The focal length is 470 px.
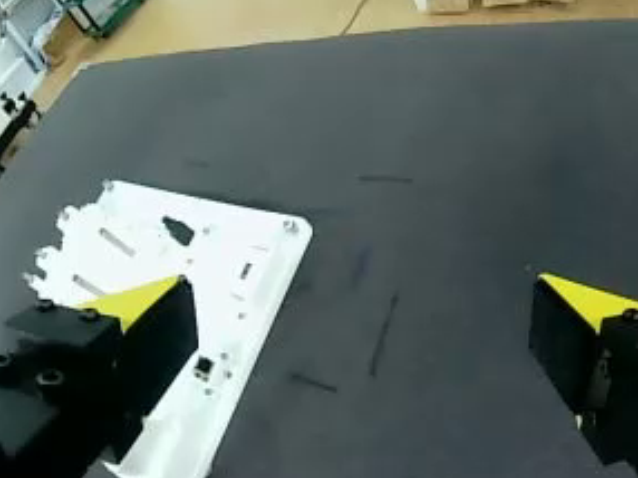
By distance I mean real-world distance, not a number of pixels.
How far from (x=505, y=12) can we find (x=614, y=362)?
1548 mm

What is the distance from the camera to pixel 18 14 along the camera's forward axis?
2.98m

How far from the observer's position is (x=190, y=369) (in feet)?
1.15

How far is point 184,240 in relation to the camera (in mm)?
427

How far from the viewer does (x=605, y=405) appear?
2.94 inches

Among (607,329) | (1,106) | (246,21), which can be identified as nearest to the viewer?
(607,329)

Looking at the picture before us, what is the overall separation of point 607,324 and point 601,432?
0.02 meters

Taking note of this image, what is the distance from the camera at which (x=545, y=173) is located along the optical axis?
0.966ft

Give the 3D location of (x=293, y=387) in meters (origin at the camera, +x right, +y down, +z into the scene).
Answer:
(-0.019, 0.101, 0.309)

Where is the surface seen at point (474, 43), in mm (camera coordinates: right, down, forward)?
(140, -174, 384)

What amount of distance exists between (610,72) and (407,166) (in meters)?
0.18

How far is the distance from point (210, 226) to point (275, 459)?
214 millimetres

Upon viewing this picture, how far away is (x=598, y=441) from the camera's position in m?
0.08

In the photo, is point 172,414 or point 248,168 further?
point 248,168

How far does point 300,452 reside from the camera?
284 mm

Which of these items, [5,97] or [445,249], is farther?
[5,97]

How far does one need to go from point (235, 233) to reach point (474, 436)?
0.25m

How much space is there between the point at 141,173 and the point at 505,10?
1.31m

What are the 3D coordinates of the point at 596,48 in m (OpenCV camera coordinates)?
(0.228, -0.148, 0.316)

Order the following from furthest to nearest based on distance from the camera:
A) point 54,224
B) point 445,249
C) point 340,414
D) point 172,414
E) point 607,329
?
point 54,224
point 172,414
point 445,249
point 340,414
point 607,329

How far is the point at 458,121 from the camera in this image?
35.2cm

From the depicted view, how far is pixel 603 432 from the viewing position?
0.07 meters

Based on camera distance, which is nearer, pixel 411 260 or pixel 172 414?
pixel 411 260
